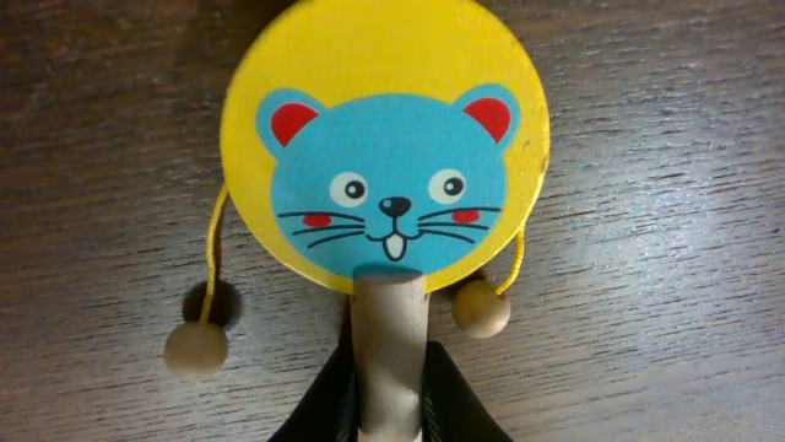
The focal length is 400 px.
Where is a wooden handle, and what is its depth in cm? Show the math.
Position in the image: (390, 300)
Edges: (355, 357), (425, 357)
Apparent size = 425 - 355 = 70 px
True size: about 1.4 cm
Depth = focal length * true size / apparent size = 400 * 1.4 / 70 = 8.0 cm
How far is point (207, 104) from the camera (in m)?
0.065
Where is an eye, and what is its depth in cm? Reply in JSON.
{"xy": [448, 182], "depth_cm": 6.8}
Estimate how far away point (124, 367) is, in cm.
9.5
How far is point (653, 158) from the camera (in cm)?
7.8
